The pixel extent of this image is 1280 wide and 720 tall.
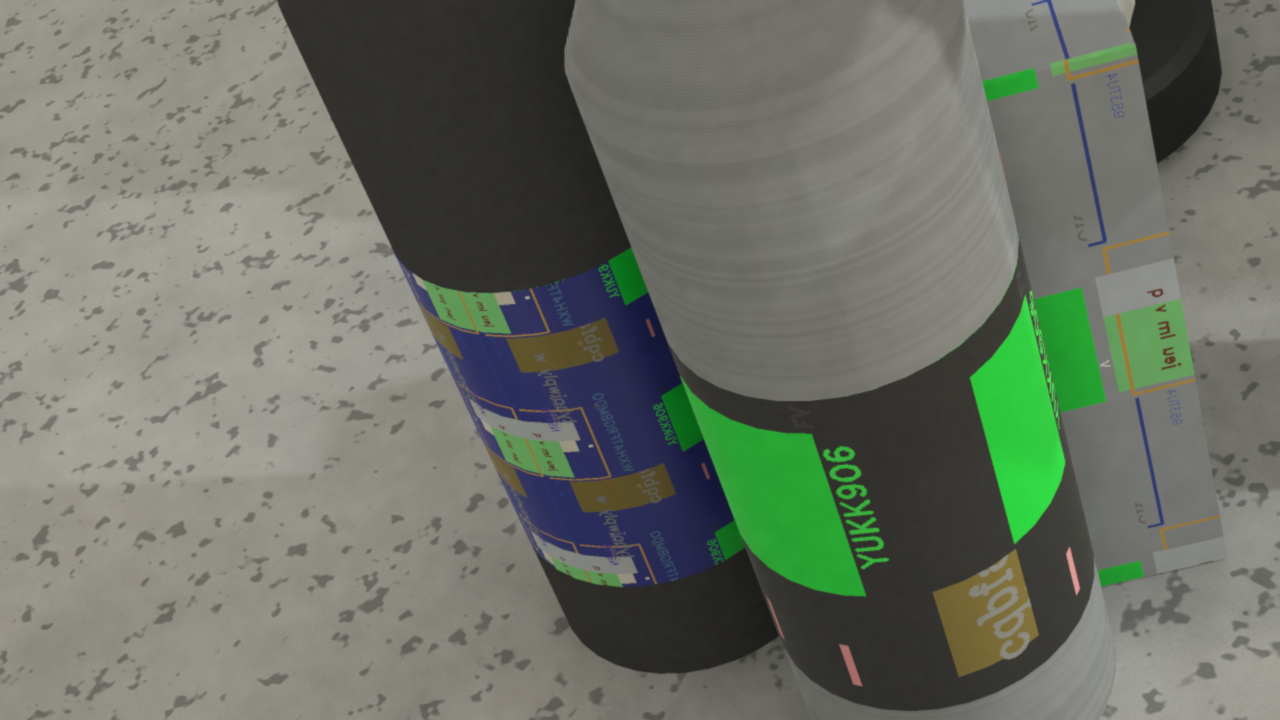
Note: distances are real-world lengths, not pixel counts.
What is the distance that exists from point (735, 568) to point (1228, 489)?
0.15 metres

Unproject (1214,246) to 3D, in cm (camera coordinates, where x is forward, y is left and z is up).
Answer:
(75.8, -18.6, 3.7)

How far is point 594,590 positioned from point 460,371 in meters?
0.09

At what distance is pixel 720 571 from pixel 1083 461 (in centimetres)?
10.7

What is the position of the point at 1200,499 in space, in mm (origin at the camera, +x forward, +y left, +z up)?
(647, -155, -39)

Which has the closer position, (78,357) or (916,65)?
(916,65)

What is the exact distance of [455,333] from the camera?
615 millimetres

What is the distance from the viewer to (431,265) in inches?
23.48

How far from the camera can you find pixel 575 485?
25.20 inches

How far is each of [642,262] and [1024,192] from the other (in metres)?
0.10

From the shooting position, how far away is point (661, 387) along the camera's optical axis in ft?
2.03

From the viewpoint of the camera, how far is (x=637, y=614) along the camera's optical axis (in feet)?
2.22

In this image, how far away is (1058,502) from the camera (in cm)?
58.7

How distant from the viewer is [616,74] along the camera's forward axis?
0.49 m

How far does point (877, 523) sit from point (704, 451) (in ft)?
0.30

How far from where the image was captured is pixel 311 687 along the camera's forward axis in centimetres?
73.0

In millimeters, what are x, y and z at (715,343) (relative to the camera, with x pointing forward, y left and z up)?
(531, -17, 4)

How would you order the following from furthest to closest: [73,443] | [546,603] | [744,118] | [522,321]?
[73,443]
[546,603]
[522,321]
[744,118]

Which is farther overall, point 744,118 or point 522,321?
point 522,321

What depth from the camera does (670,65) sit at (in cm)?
48.2

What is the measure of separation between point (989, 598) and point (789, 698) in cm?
10.9

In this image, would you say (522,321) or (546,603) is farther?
(546,603)

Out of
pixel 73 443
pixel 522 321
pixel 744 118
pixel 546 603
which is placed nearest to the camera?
pixel 744 118
